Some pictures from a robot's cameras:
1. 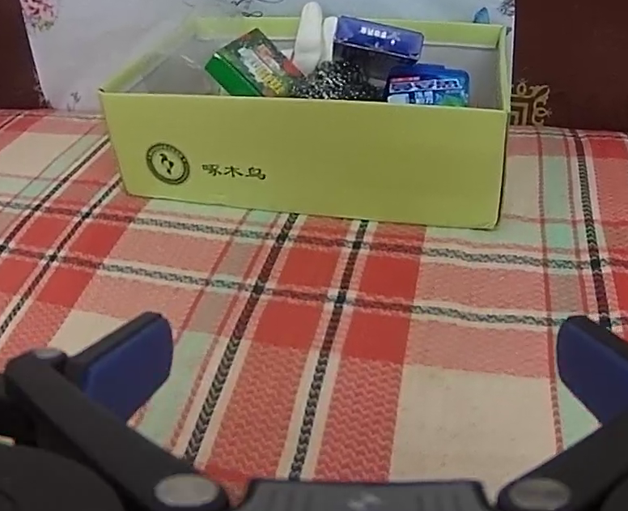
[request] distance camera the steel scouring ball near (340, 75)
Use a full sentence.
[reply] The distance between the lens and the steel scouring ball near (340, 75) is 39.3 cm.
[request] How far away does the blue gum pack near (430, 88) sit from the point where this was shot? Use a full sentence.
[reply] The distance between the camera and the blue gum pack near (430, 88) comes out to 36.3 cm.
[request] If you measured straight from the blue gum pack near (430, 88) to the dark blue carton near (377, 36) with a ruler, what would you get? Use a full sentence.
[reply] The Euclidean distance from the blue gum pack near (430, 88) to the dark blue carton near (377, 36) measures 4.7 cm.
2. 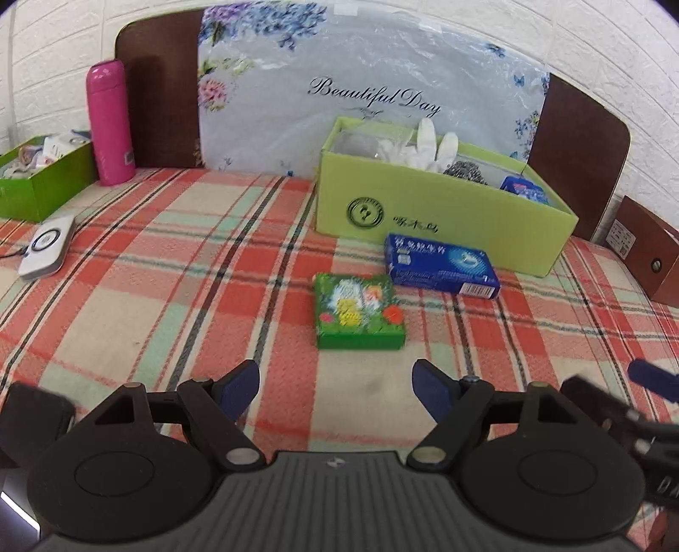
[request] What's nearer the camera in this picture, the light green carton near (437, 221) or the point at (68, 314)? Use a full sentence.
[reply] Of the two, the light green carton near (437, 221) and the point at (68, 314), the one nearest the camera is the point at (68, 314).
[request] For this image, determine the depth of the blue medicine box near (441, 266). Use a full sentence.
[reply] The camera sees the blue medicine box near (441, 266) at a depth of 27.2 cm.
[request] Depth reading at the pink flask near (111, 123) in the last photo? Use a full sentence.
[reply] The pink flask near (111, 123) in the last photo sits 32.0 cm from the camera.
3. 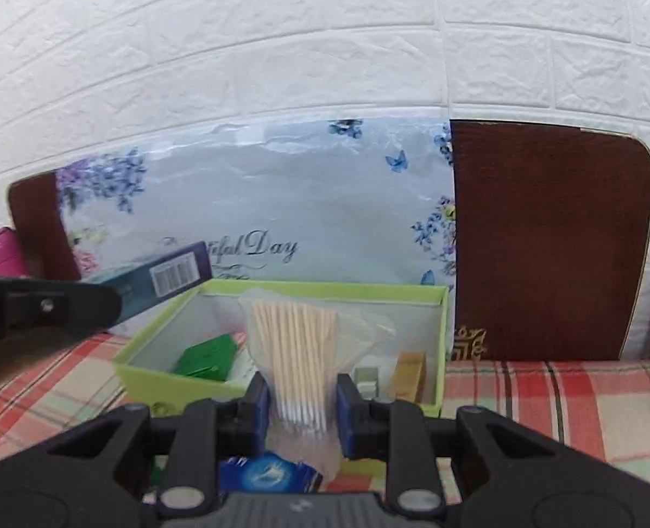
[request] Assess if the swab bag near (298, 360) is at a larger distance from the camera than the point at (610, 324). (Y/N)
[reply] N
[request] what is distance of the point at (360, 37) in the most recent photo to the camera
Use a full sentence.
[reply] In camera coordinates, the point at (360, 37) in the most recent photo has a depth of 32.8 cm.
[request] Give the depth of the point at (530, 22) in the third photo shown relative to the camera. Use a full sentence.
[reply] From the lens, the point at (530, 22) in the third photo shown is about 28.3 cm away.
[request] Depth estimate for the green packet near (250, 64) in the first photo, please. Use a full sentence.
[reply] The distance between the camera and the green packet near (250, 64) in the first photo comes out to 41.4 cm.
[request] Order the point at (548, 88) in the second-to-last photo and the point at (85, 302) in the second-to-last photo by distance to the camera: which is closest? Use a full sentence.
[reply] In the depth comparison of the point at (548, 88) in the second-to-last photo and the point at (85, 302) in the second-to-last photo, the closer one is the point at (85, 302) in the second-to-last photo.
